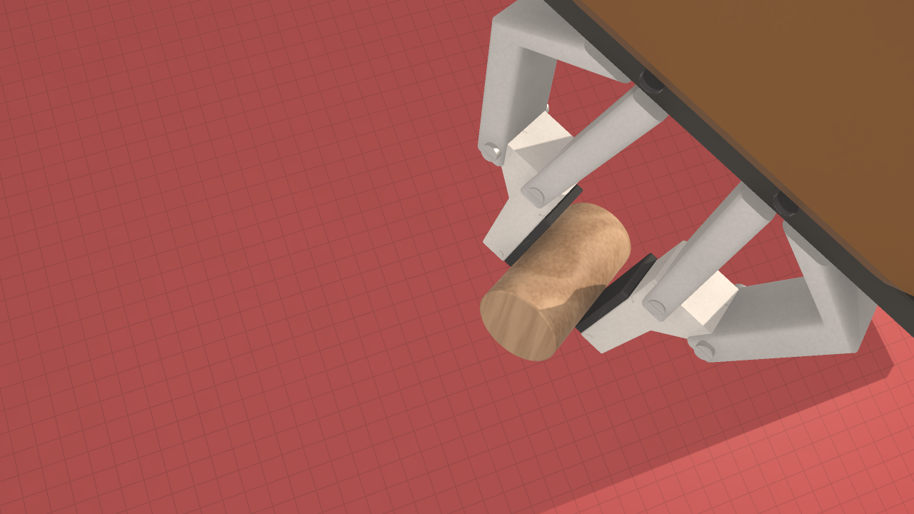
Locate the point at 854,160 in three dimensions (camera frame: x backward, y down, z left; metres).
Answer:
(-0.128, -0.016, -0.066)

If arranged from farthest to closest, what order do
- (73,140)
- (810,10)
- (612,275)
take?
(73,140), (612,275), (810,10)

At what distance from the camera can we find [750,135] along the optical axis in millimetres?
137

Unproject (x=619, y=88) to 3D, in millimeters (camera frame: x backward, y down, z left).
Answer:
(-1268, -277, -268)

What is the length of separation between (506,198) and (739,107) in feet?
3.496

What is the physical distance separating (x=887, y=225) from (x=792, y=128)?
0.92 inches

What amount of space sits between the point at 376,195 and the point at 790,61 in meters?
1.073

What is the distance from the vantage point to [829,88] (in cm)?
12.3

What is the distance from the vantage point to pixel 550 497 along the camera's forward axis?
3.547 ft

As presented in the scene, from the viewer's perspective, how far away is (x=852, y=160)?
0.128 m

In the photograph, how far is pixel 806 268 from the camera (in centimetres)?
15.0

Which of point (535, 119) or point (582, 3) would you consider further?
point (535, 119)

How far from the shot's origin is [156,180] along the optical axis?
1.157 meters

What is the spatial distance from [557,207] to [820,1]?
0.086 metres

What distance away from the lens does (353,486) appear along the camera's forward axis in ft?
3.485

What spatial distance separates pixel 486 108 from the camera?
176 millimetres

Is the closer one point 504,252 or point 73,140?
point 504,252
